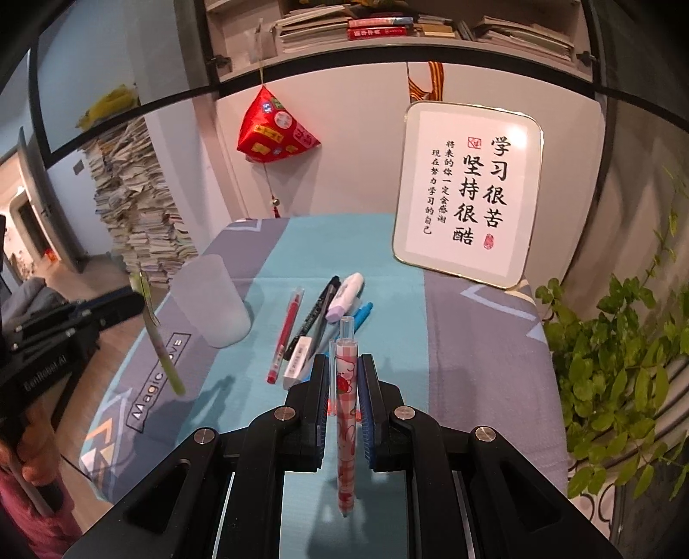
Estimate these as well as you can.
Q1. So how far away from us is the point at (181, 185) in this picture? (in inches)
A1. About 27.4 in

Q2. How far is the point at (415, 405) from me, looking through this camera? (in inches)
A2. About 9.1 in

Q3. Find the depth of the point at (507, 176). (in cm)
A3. About 26.7 cm

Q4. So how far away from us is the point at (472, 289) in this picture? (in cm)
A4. About 32.3 cm

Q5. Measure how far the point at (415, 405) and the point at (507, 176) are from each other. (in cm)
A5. About 29.4 cm

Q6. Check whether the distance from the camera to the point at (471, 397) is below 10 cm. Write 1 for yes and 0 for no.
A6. 0

